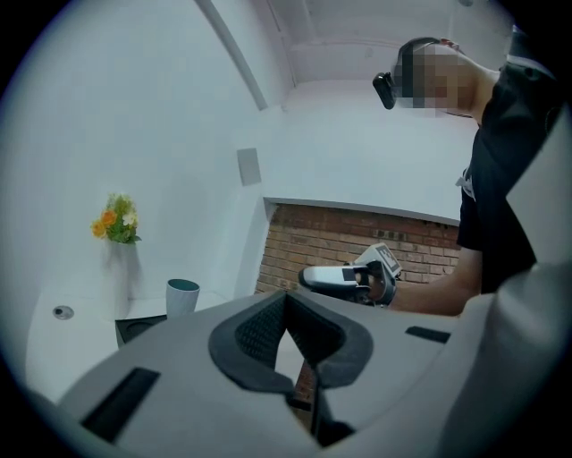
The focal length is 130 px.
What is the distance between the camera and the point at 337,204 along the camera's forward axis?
0.713 m

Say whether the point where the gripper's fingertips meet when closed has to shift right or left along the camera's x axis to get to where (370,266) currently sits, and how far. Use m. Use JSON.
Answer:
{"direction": "right", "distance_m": 0.126}

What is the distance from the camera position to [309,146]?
83.4 cm

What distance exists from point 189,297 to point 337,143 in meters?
1.050

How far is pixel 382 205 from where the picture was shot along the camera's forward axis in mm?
612

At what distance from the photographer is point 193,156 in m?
0.495

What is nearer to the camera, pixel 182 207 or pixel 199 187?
pixel 182 207

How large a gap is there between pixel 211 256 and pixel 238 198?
388mm

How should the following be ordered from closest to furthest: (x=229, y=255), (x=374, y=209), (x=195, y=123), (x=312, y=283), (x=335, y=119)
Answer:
(x=312, y=283) → (x=195, y=123) → (x=374, y=209) → (x=229, y=255) → (x=335, y=119)

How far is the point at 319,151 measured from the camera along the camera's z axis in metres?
0.801

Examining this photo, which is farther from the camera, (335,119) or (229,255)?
(335,119)

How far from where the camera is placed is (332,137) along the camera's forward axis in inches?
31.73

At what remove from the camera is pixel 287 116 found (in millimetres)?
995

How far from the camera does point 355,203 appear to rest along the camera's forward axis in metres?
0.660

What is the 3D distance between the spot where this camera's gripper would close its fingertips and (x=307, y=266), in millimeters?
714

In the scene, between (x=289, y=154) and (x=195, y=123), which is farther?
(x=289, y=154)

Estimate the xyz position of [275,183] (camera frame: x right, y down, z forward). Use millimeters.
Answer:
(-69, -280, 828)

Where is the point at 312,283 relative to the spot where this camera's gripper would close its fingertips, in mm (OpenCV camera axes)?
(23, 13, 45)

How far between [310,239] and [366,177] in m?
0.494

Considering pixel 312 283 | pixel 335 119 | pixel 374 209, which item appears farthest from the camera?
pixel 335 119

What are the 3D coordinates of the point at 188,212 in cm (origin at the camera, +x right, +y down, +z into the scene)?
(-44.4, -7.0, 52.9)

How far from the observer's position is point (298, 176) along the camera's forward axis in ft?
2.614

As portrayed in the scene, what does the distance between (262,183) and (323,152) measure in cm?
44.8

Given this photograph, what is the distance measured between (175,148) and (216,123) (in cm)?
28.1

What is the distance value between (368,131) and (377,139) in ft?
0.293

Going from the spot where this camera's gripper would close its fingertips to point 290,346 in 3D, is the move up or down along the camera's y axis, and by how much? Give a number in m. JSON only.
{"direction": "down", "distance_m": 0.379}

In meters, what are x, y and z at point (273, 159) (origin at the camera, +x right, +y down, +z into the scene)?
(-0.094, -0.477, 0.879)
